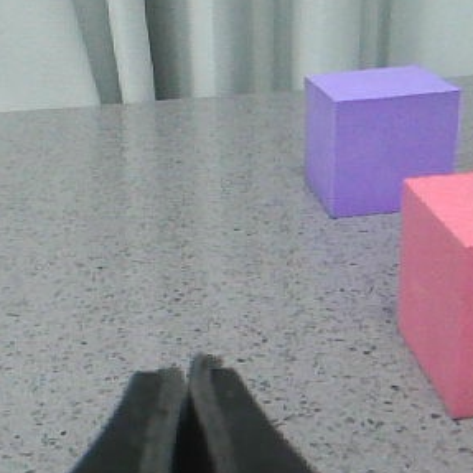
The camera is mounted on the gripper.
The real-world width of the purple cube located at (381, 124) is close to 7.5 centimeters.
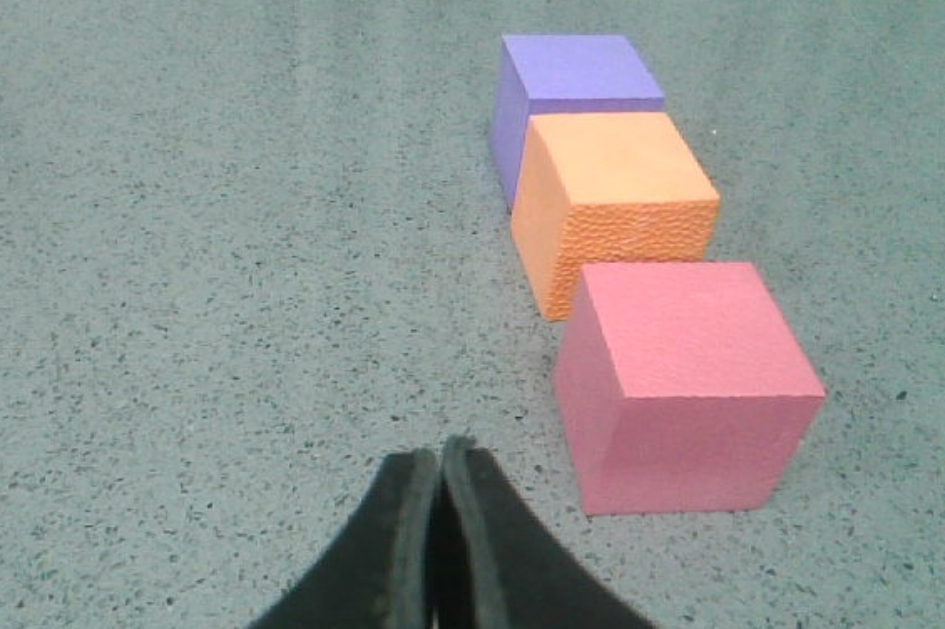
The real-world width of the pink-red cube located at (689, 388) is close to 9.0 centimeters.
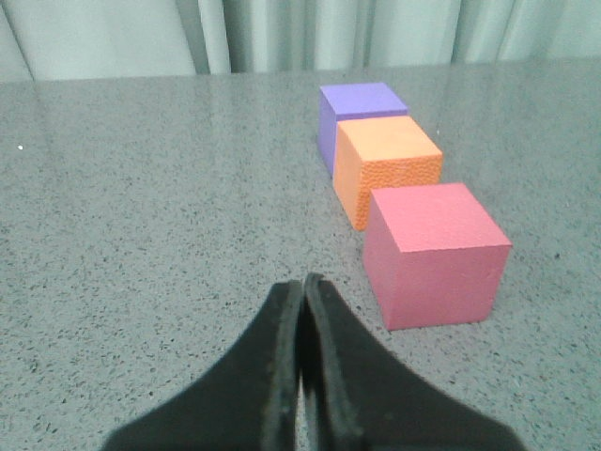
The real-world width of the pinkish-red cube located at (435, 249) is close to 9.0 centimeters.
